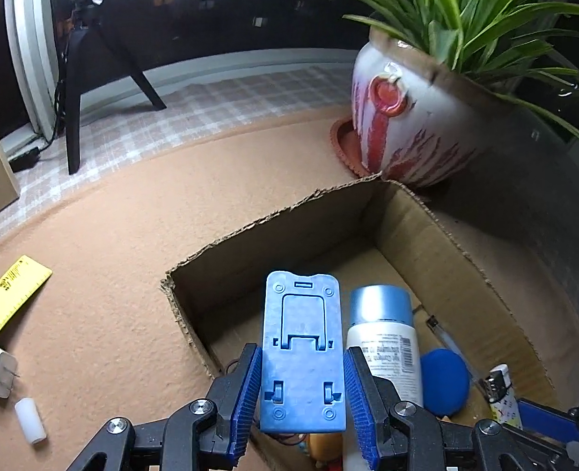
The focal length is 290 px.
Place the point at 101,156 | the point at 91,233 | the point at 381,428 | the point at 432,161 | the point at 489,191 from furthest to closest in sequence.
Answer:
the point at 489,191 > the point at 101,156 > the point at 432,161 > the point at 91,233 > the point at 381,428

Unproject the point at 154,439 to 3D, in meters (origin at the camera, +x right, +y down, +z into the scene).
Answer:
(-0.040, 0.056, 0.061)

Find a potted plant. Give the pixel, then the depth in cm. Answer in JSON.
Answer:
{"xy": [414, 111], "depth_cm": 19.8}

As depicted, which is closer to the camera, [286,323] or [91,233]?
[286,323]

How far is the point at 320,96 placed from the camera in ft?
1.336

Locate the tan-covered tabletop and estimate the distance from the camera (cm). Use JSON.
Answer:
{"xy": [124, 247], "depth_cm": 20.7}

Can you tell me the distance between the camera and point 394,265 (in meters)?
0.225

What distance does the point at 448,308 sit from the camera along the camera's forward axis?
0.633ft

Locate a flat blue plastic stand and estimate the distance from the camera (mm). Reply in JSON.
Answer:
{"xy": [302, 355], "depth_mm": 119}

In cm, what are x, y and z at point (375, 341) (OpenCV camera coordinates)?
(5.0, 6.0, 15.3)

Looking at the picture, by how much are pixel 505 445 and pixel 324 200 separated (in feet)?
0.523

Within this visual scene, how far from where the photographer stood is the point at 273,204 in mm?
254

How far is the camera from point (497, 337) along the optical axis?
16.1 cm

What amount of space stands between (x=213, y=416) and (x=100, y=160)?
307 millimetres

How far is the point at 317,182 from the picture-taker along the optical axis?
0.280 meters

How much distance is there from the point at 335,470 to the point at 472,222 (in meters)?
0.300

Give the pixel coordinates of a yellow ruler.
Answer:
(9, 301)

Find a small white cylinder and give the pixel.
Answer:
(31,420)

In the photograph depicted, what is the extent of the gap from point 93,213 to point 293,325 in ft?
0.702

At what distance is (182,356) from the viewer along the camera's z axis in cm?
16.7

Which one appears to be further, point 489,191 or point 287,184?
point 489,191

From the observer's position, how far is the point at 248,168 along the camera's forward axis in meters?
0.278
